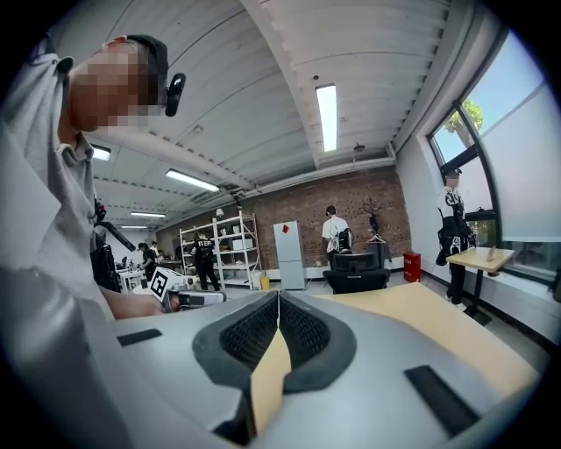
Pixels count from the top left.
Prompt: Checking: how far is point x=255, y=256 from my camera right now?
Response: 3.81 m

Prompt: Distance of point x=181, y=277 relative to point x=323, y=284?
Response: 3.17 m

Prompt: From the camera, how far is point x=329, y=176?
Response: 3.11 m

